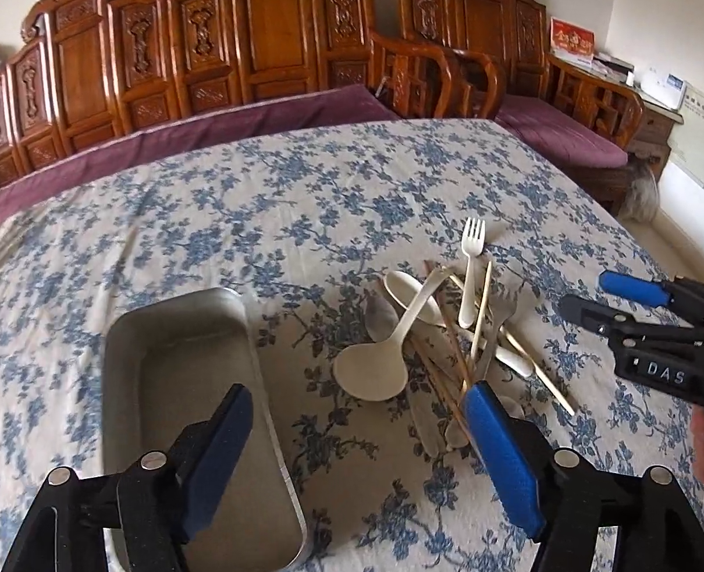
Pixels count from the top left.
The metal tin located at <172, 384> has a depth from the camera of 26.8 cm.
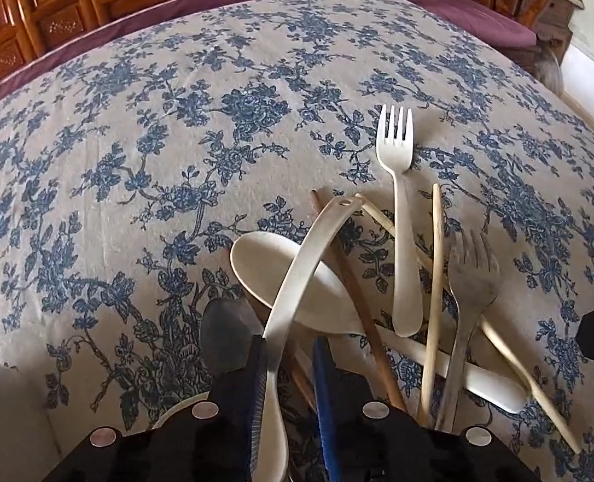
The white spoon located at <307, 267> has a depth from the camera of 14.3 cm.
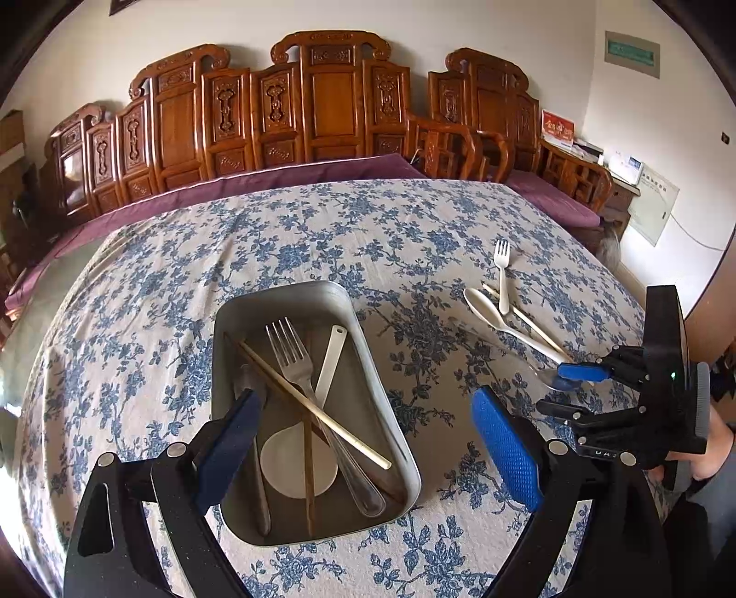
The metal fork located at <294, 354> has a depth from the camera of 23.7 cm.
